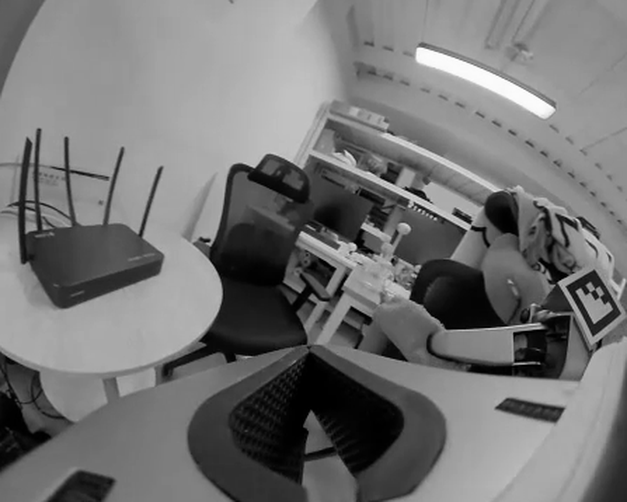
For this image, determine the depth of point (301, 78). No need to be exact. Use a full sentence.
The estimated depth of point (301, 78) from the camera is 126 cm.
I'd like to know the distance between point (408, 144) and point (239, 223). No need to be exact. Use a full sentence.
From point (408, 144) to point (239, 223) it is 177 cm.
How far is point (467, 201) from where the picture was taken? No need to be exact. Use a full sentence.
Along the camera's viewing axis, point (467, 201) is 225 cm out.
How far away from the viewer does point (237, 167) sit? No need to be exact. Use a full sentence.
The camera's distance to point (237, 167) comes out to 101 cm.
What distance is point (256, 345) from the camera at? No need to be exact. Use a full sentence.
From the lens, point (256, 345) is about 79 cm away.
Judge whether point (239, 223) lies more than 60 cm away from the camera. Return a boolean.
True
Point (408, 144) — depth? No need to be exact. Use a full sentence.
Along the camera's viewing axis, point (408, 144) is 182 cm out.
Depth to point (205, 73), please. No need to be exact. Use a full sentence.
Looking through the camera, point (205, 73) is about 64 cm away.
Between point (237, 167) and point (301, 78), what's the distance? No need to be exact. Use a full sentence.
The real-world distance between point (237, 167) and point (301, 78) is approximately 91 cm.
